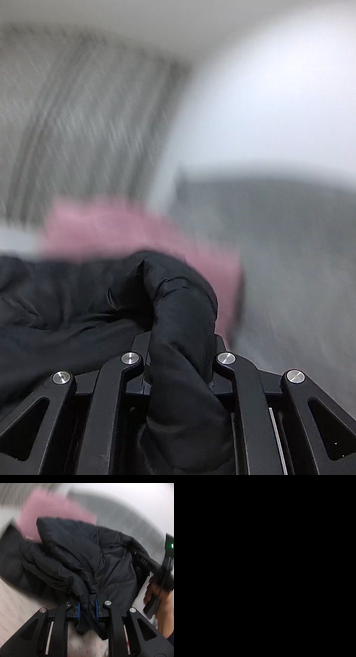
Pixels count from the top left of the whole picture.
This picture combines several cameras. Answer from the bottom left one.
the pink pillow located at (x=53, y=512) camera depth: 0.39 meters.
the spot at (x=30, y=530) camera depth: 0.38 meters.
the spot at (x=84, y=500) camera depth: 0.88 meters.
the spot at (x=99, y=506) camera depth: 0.78 meters.
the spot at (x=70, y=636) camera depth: 0.18 meters.
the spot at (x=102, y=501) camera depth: 0.76 meters.
